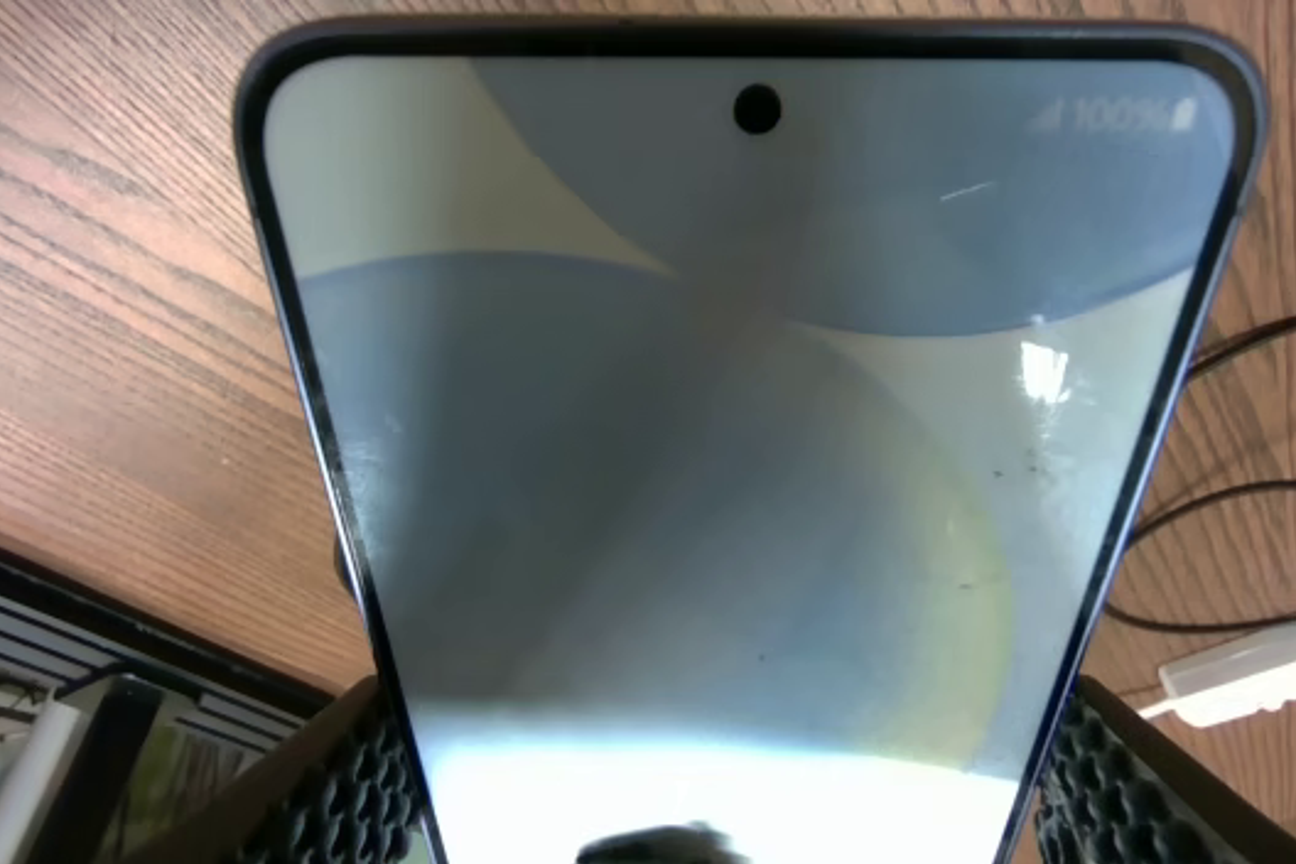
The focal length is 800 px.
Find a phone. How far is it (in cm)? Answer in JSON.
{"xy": [742, 290], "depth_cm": 6.2}
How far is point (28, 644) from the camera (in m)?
0.367
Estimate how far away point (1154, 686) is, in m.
0.510
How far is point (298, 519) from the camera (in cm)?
33.7
